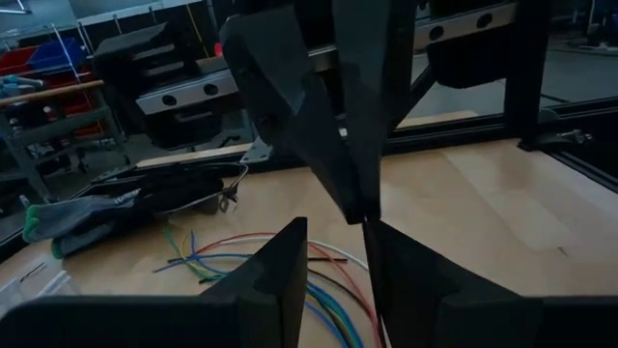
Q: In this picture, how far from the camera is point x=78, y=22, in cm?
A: 337.6
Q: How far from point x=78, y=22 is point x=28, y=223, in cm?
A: 413.0
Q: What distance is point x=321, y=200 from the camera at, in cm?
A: 40.2
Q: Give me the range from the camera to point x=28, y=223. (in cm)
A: 35.3
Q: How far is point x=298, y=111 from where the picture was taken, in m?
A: 0.108
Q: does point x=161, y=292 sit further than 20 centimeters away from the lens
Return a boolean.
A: True
